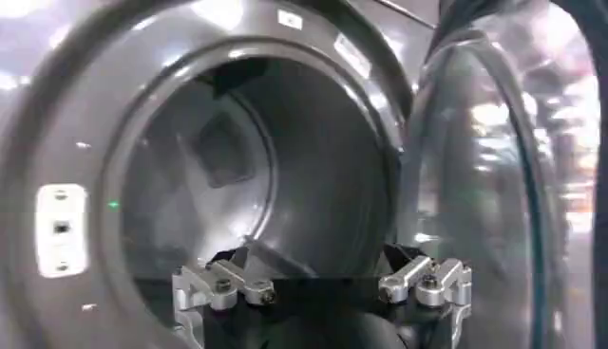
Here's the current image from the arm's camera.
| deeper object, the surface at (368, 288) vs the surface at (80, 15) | the surface at (80, 15) |
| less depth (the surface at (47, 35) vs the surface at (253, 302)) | the surface at (253, 302) |
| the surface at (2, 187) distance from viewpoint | 23 centimetres |
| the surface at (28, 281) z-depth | 24 centimetres |
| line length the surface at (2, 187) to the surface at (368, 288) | 27 centimetres |
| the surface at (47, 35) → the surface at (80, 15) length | 3 centimetres |
